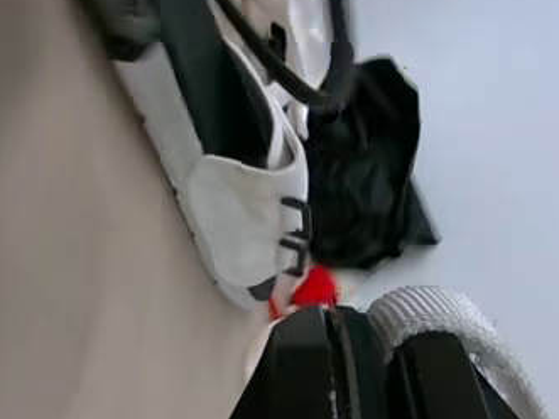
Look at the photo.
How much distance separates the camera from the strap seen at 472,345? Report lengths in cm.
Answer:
Looks like 7.9 centimetres.
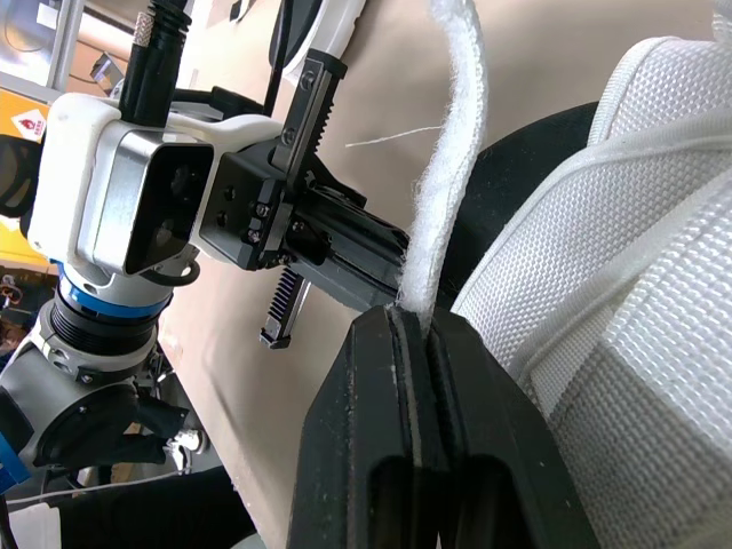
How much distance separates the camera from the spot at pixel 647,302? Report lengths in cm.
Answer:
Looks like 7.1 centimetres.
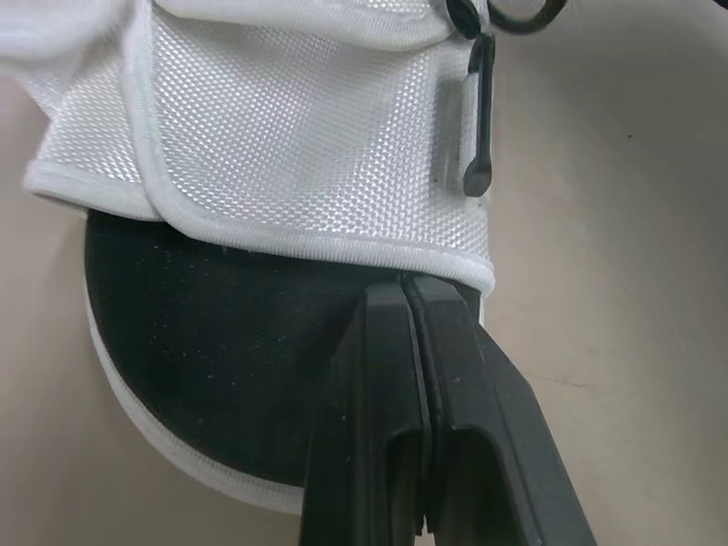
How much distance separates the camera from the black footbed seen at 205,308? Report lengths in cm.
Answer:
Looks like 10.1 centimetres.
